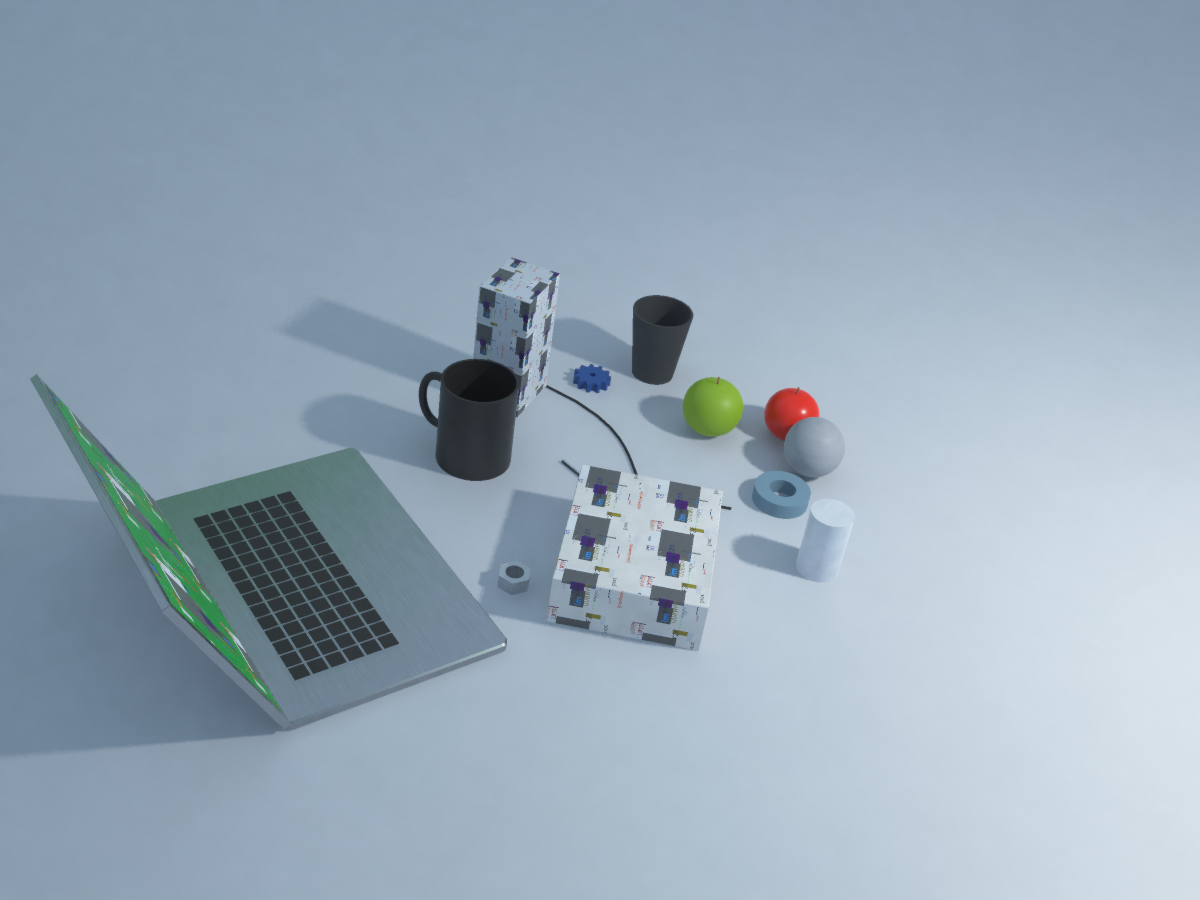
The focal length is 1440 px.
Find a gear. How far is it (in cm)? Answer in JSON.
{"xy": [592, 378], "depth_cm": 184.8}
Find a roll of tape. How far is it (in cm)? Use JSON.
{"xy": [778, 502], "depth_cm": 167.9}
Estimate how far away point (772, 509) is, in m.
1.68
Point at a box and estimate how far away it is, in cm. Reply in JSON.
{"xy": [637, 558], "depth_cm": 150.4}
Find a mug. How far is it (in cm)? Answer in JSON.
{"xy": [473, 425], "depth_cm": 162.3}
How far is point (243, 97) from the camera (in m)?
2.40
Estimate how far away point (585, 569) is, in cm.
148.0
